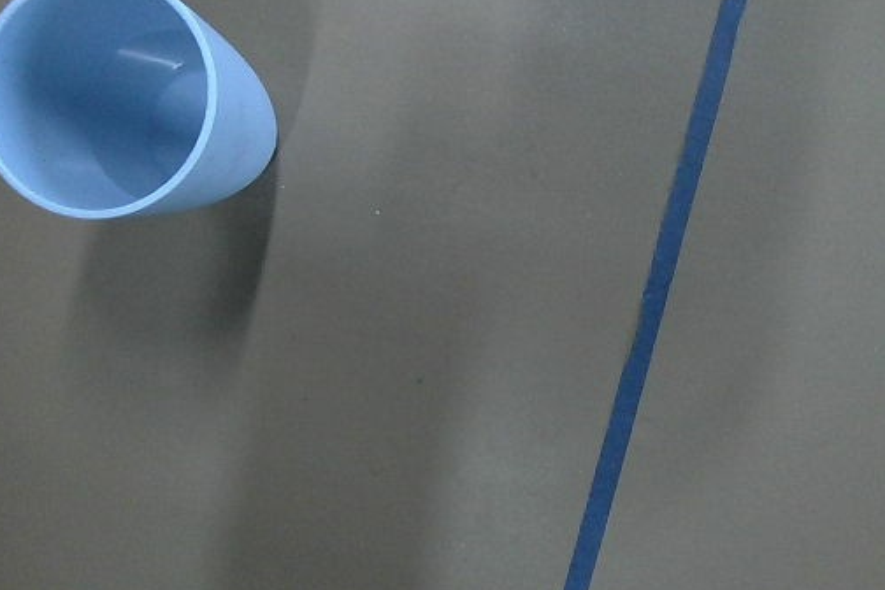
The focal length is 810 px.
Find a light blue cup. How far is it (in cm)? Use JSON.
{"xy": [115, 107], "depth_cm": 31.5}
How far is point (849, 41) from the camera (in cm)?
33.1
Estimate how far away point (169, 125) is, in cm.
34.0
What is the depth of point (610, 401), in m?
0.34
